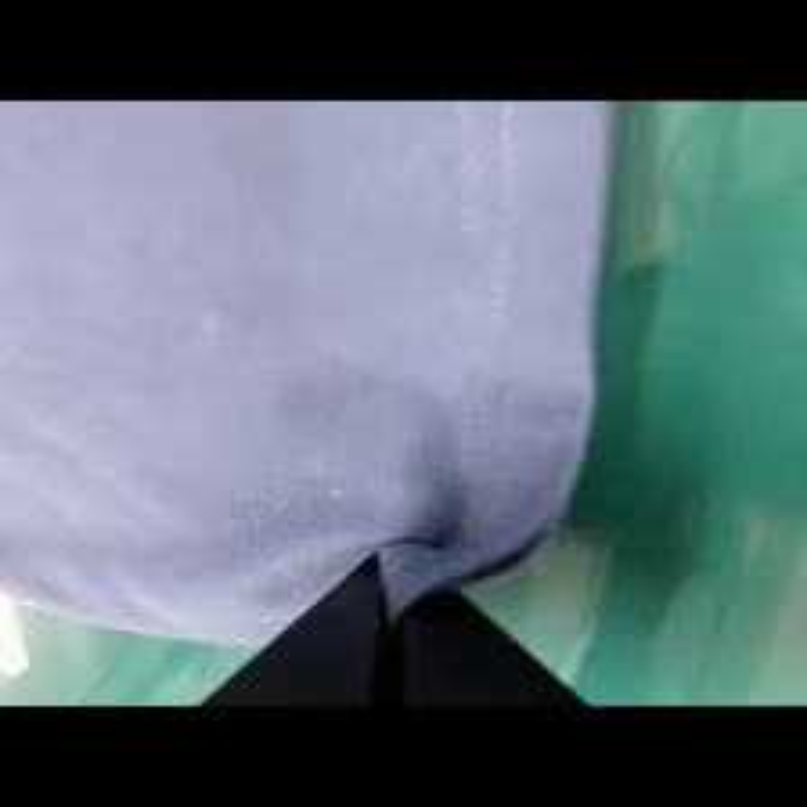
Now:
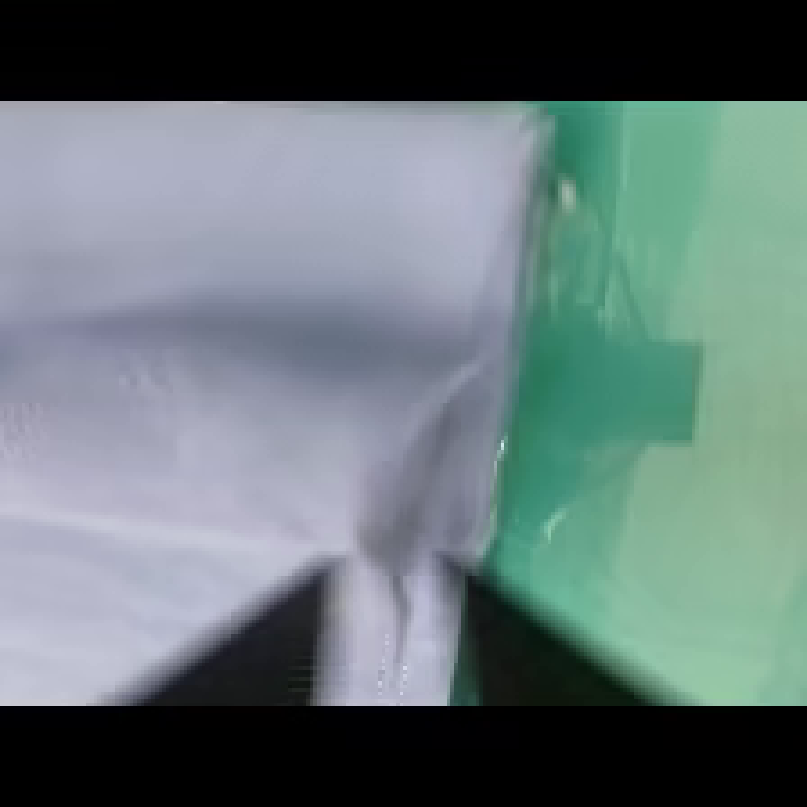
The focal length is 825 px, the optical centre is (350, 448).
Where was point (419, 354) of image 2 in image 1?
out of view
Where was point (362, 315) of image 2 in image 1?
out of view
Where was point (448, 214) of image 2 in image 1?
out of view
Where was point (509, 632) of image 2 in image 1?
on the gripper
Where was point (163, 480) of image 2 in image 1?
out of view
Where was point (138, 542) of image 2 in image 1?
out of view
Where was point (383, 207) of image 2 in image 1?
out of view
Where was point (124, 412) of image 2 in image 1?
out of view
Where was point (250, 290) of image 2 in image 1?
out of view
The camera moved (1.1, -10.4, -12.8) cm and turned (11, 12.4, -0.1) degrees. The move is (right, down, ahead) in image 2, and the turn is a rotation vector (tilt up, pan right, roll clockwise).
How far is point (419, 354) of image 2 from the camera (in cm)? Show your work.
Match in image 1: out of view, so can't triangulate
Depth by eye ≈ 21.1 cm
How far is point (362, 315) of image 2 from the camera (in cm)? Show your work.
Match in image 1: out of view, so can't triangulate
Depth by eye ≈ 20.8 cm
